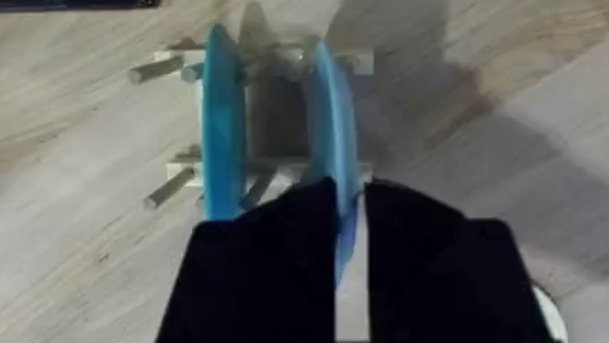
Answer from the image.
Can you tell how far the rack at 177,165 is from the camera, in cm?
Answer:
32.3 centimeters
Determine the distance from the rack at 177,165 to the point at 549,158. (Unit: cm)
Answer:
22.7 centimeters
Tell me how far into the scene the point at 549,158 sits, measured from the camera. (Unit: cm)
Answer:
30.7 centimeters
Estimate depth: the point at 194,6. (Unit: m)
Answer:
0.309 meters
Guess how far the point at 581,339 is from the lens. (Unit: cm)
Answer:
33.9 centimeters
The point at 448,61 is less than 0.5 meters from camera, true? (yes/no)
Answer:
Yes
